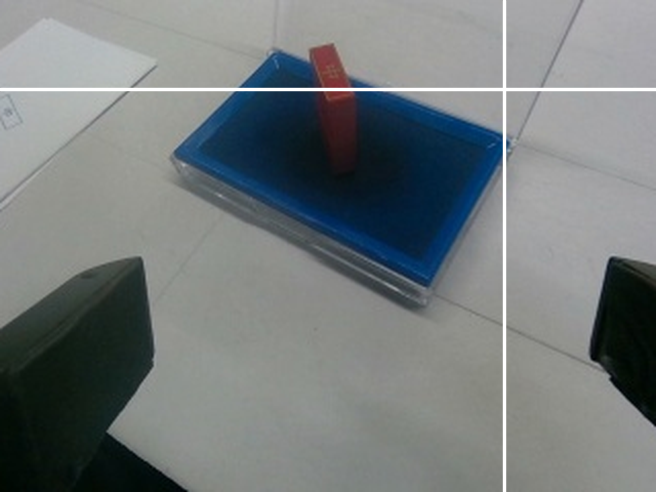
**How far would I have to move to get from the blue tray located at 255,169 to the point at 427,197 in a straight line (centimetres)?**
7.8 cm.

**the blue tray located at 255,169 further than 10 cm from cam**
Yes.

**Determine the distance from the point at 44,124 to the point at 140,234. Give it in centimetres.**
10.5 cm.

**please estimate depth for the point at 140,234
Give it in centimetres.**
21.0 cm.

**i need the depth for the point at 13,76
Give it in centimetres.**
27.4 cm.

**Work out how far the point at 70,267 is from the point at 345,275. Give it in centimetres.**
12.6 cm.

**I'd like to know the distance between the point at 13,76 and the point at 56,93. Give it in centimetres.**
3.7 cm.

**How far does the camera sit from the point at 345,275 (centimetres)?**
19.1 cm.

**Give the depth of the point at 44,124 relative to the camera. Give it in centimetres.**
25.1 cm.

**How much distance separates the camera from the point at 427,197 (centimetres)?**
18.9 cm.

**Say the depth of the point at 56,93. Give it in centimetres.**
26.4 cm.

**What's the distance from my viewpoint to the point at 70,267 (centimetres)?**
20.4 cm.

